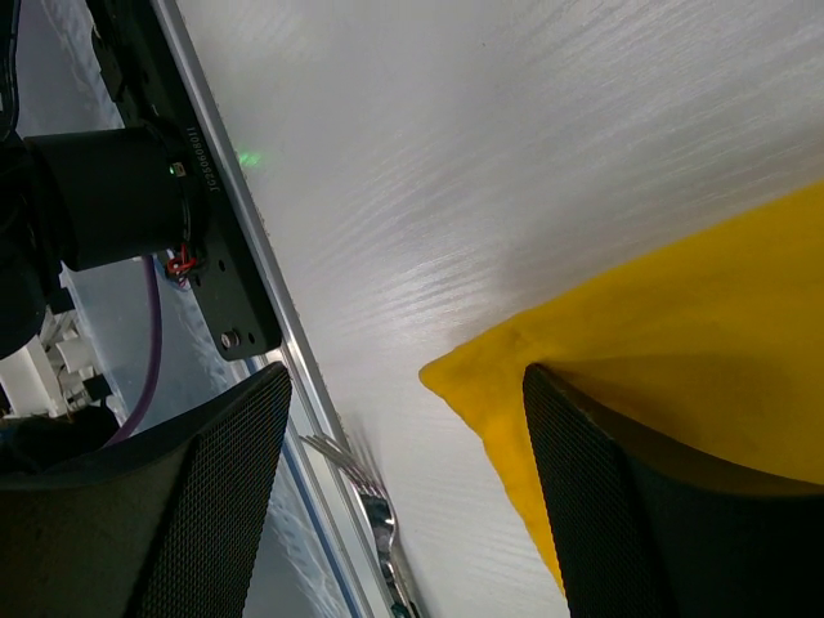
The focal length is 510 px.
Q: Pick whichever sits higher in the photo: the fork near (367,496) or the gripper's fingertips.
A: the gripper's fingertips
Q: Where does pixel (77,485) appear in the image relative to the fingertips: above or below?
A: below
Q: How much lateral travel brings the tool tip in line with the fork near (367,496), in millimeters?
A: left by 20 millimeters
